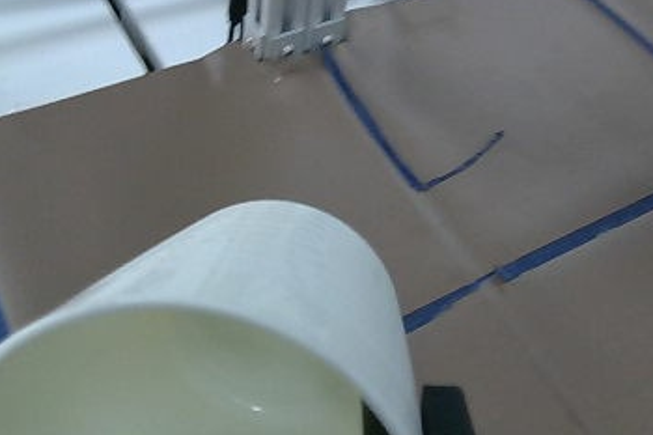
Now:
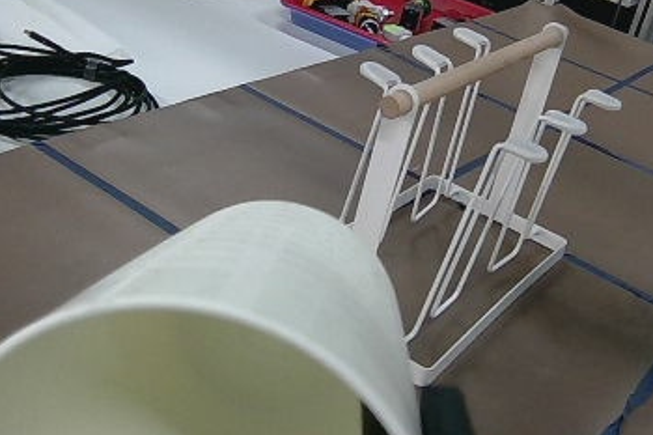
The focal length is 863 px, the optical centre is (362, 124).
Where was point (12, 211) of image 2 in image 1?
[535, 33]
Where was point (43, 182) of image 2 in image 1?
[557, 3]
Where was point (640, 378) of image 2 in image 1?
out of view
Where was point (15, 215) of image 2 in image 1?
[539, 38]
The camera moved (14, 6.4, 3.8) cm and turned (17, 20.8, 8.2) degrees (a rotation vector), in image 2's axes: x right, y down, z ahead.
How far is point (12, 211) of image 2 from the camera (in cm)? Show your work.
Match in image 1: (535, 33)
Lens distortion: small
Without the rotation = (535, 33) rotated by (-17, -20.8, -8.2) degrees = (221, 292)
Parallax in x = 221 - 12 = 209 px
Pixels from centre = 221 - 362 = -141 px
Depth = (focal length * move right - pixels from centre * move ahead) / parallax = (863 * 14 - (-141) * 3.8) / 209 = (12082 - (-535.8)) / 209 = 12617.8 / 209 = 60.4 cm
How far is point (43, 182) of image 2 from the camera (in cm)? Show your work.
Match in image 1: (557, 3)
Lens distortion: small
Without the rotation = (557, 3) rotated by (-17, -20.8, -8.2) degrees = (238, 259)
Parallax in x = 238 - 43 = 195 px
Pixels from centre = 238 - 362 = -124 px
Depth = (focal length * move right - pixels from centre * move ahead) / parallax = (863 * 14 - (-124) * 3.8) / 195 = (12082 - (-471.2)) / 195 = 12553.2 / 195 = 64.4 cm
